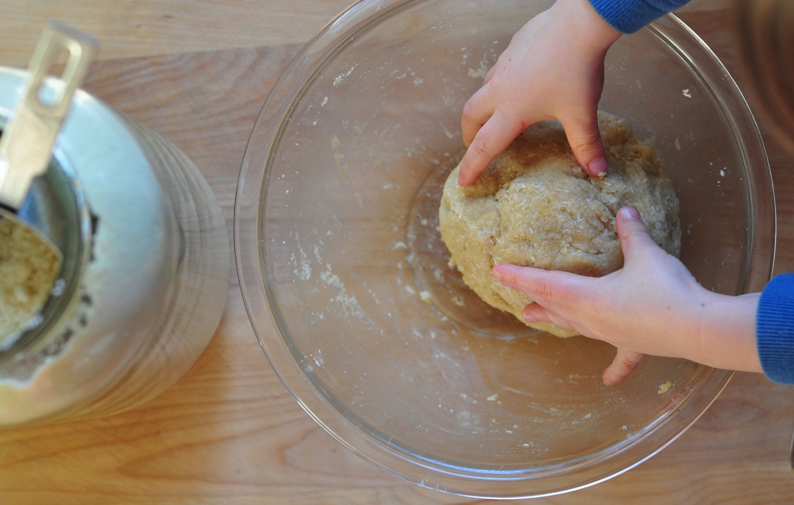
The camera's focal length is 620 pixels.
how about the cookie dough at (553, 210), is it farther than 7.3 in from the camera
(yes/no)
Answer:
yes
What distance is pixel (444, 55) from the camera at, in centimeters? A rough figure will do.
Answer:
around 38 cm
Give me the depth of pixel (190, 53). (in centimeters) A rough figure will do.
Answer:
around 39 cm
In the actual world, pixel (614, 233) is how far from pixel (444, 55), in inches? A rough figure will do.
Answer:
around 6 in
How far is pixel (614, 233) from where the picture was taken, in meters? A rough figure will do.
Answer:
around 0.33 m
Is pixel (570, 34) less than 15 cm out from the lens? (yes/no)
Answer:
no
